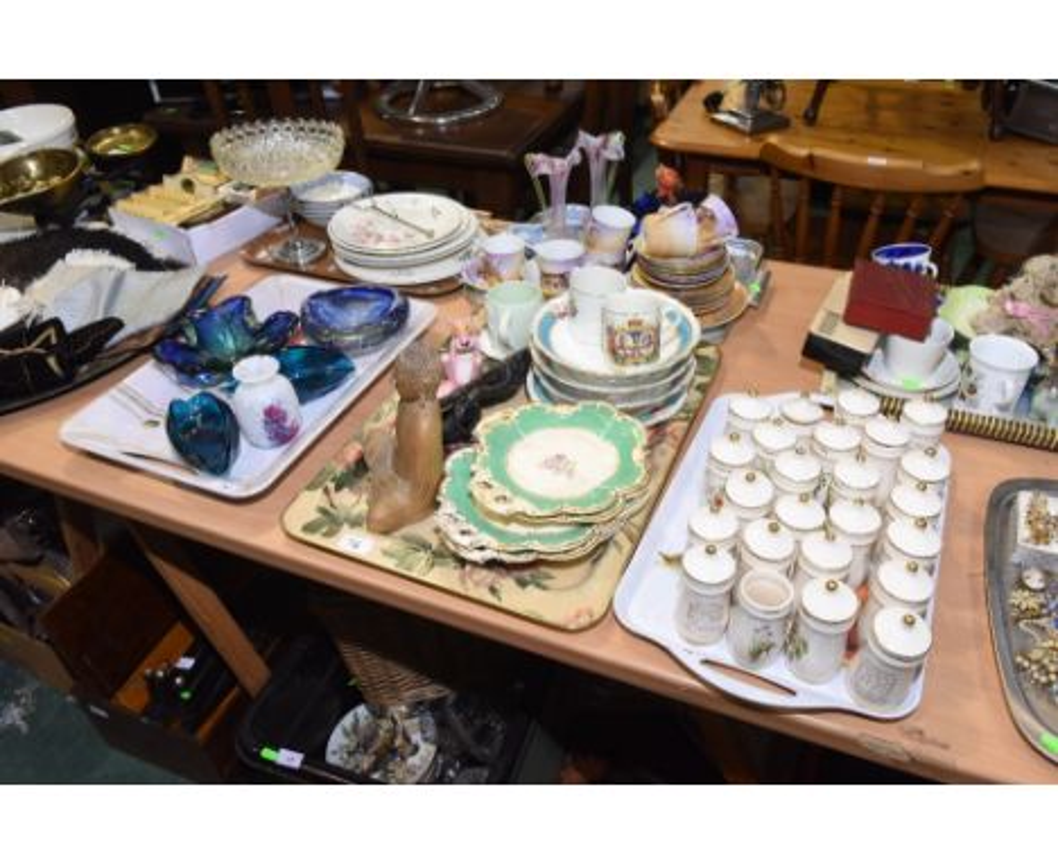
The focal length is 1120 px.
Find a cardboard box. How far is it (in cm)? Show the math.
Position in the image: (204, 234)
Endpoints: (120, 231), (281, 220)
Span in pixels = sqrt((281 - 120)^2 + (231 - 220)^2) = 161 px
Real span: about 27.3 cm
Depth = focal length * real span / span in pixels = 1120 * 27.3 / 161 = 189.9 cm
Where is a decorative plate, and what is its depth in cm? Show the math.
Position in the image: (559, 462)
Endpoints: (473, 469), (645, 455)
Span in pixels = sqrt((645 - 473)^2 + (469 - 455)^2) = 173 px
Real span: about 20.5 cm
Depth = focal length * real span / span in pixels = 1120 * 20.5 / 173 = 132.7 cm
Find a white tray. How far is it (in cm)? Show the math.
Position in the image: (254, 462)
Endpoints: (77, 448), (435, 313)
Span in pixels = sqrt((435 - 77)^2 + (448 - 313)^2) = 383 px
Real span: about 51.3 cm
Depth = focal length * real span / span in pixels = 1120 * 51.3 / 383 = 150.0 cm
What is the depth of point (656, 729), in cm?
183.1
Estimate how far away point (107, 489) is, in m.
1.455
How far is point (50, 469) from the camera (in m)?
1.491
